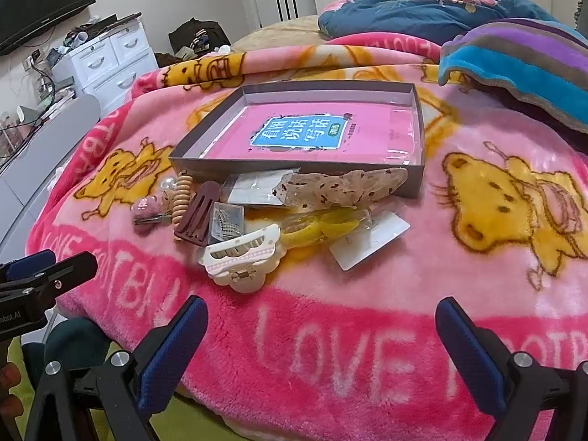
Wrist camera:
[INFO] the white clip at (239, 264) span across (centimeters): 4.7
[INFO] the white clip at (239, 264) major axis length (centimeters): 6.6
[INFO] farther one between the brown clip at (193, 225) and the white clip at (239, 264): brown clip
